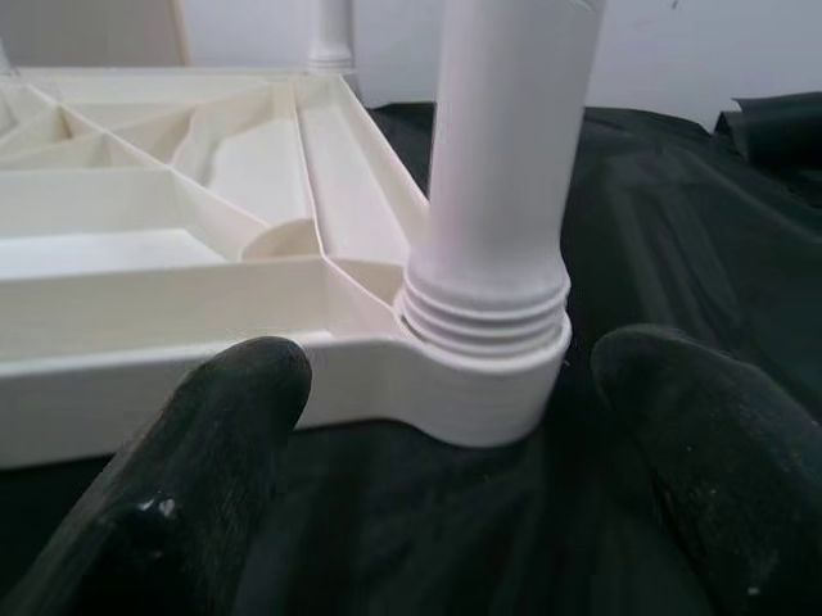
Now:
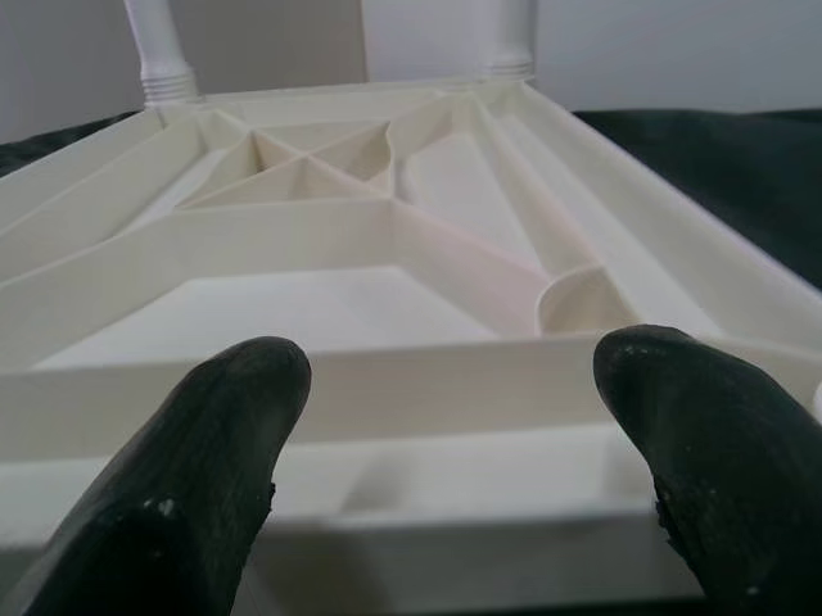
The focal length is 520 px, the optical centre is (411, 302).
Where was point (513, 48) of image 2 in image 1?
[333, 45]
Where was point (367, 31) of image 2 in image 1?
[192, 19]
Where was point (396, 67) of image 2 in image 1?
[224, 55]
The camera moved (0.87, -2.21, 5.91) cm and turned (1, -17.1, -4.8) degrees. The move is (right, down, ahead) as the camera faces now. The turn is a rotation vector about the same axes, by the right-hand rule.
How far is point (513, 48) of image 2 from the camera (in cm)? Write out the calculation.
Match in image 1: (333, 45)
Lens distortion: small
Without the rotation = (333, 45) rotated by (-1, 17.1, 4.8) degrees = (511, 56)
Shift in y = 56 - 48 = 8 px, too small to triangulate
Estimated depth ≈ 41.9 cm
